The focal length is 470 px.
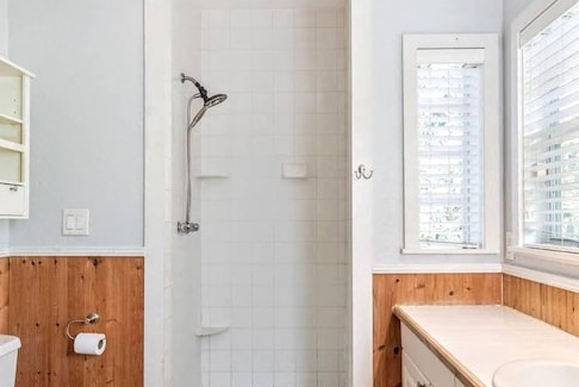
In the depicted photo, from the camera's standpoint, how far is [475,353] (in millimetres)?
1367

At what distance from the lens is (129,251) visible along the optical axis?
7.05 ft

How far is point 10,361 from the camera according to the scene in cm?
190

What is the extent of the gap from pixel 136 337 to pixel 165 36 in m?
1.40

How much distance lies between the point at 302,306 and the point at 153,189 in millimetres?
1230

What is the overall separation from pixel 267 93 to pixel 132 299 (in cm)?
149

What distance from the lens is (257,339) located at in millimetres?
2864

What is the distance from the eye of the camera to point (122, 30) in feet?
7.31

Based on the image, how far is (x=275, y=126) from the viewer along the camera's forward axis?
2925 mm

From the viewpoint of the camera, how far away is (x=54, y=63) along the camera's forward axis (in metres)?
2.23

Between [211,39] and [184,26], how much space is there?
0.44 metres

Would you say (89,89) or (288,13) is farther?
(288,13)

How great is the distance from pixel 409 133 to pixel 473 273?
2.34ft

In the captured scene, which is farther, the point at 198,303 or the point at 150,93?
the point at 198,303

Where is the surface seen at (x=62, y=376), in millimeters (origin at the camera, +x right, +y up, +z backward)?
(-1047, -847, -2132)

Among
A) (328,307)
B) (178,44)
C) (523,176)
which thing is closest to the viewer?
(523,176)

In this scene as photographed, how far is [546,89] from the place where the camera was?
1839mm

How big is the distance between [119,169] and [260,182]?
940mm

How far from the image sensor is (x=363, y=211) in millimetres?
2152

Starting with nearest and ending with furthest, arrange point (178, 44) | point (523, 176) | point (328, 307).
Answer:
1. point (523, 176)
2. point (178, 44)
3. point (328, 307)

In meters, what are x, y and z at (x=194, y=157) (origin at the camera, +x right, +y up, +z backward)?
(-0.56, 0.21, -2.80)

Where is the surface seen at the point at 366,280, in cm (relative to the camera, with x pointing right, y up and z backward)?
(36, -40, -213)

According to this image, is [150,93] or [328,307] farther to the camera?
[328,307]
